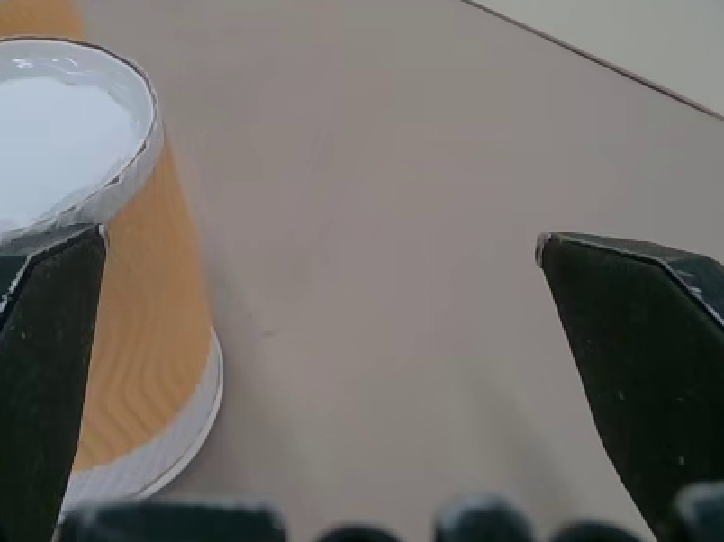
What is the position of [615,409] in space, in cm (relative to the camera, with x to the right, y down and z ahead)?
(3.0, 1.7, 9.2)

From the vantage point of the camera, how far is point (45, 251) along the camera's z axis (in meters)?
0.079

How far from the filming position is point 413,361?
19.2 centimetres

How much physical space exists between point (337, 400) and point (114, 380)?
61mm

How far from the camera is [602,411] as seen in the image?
9.5 centimetres

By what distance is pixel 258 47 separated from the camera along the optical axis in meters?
0.265

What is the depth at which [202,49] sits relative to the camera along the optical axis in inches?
10.20

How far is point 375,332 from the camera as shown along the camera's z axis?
0.196m

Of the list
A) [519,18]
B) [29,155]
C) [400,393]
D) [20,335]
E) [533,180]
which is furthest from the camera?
[519,18]

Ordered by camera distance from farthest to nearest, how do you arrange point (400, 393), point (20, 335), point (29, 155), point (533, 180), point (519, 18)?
point (519, 18) > point (533, 180) > point (400, 393) > point (29, 155) > point (20, 335)

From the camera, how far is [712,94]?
0.285 metres

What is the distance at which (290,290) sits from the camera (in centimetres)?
20.0

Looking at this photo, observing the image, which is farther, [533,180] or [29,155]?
[533,180]

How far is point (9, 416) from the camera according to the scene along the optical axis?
6.4 cm

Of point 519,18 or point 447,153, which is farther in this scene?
point 519,18

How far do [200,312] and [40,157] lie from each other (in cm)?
6.4

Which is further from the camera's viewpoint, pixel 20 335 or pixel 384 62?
pixel 384 62

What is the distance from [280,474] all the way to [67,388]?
0.312ft

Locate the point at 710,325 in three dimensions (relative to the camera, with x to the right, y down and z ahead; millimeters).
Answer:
(34, 5, 74)

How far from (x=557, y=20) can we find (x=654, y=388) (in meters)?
0.254

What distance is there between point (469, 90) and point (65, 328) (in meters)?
0.212

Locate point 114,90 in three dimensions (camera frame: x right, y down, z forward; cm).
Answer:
(-4.7, -3.4, 12.9)

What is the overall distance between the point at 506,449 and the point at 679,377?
0.107 meters
